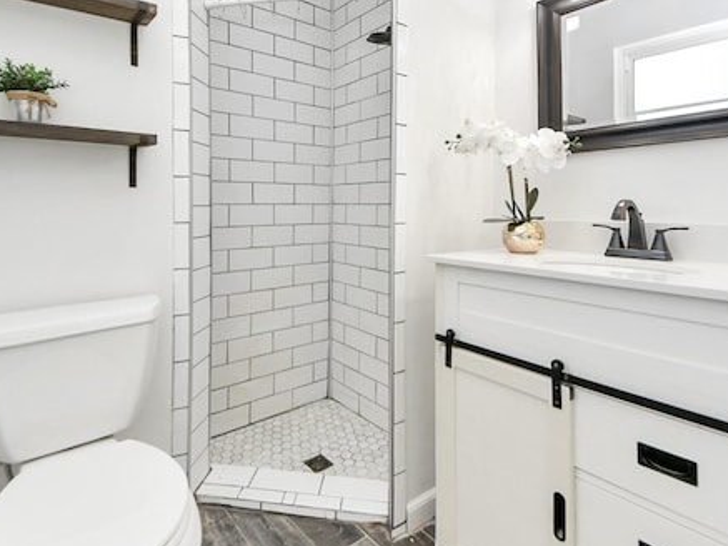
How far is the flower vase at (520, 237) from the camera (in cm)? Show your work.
Opposite edges: (502, 237), (544, 237)
Real size: about 14.1 cm
Apparent size = 544 - 502 = 42 px
Focal length: about 450 px
Distance = focal length * real size / apparent size = 450 * 14.1 / 42 = 151.1 cm
